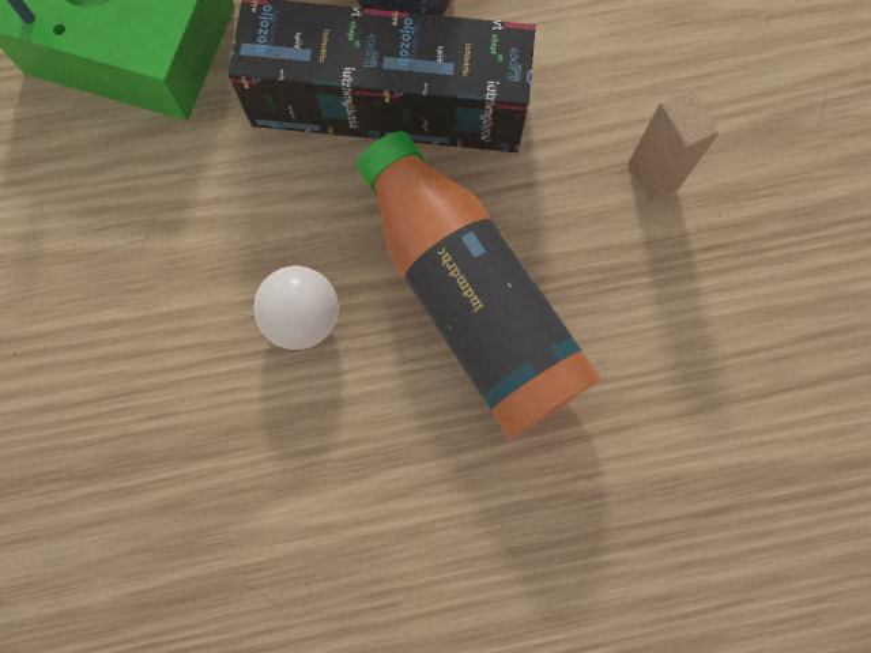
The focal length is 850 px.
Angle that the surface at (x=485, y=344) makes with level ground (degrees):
35
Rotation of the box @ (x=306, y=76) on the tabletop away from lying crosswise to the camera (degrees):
6
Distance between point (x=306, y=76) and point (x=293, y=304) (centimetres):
10.7
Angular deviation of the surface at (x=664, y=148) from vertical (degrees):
0
